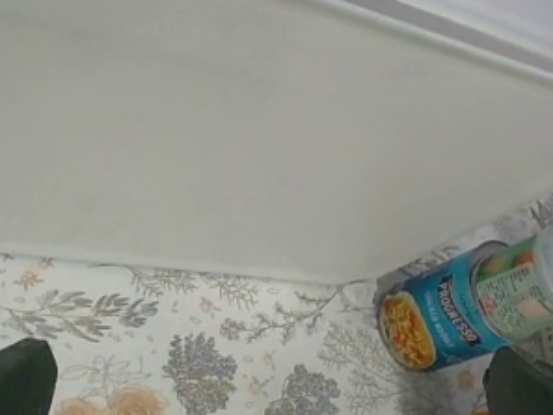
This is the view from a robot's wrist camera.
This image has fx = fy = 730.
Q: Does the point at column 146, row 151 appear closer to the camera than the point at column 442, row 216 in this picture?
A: yes
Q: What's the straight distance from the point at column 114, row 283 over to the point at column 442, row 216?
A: 234 mm
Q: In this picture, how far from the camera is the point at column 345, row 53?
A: 309 mm
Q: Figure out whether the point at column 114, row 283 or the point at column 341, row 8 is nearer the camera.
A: the point at column 341, row 8
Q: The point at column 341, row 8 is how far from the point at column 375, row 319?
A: 393 mm
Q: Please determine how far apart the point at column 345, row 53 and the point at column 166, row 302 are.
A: 283 mm
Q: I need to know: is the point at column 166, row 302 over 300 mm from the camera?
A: yes
